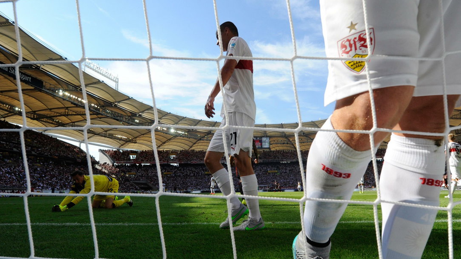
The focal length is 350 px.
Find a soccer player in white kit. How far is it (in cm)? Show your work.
Pixel: (236, 137)
Edges: (230, 23), (239, 229)
Apparent size = √((239 - 230)² + (229 - 23)²) = 206 px
True size ≈ 168.7 cm
Distance = focal length · true size / apparent size = 350 · 168.7 / 206 = 286.6 cm
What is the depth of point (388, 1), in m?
1.161
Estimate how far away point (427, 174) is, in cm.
131.6
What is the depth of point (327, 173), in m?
1.273
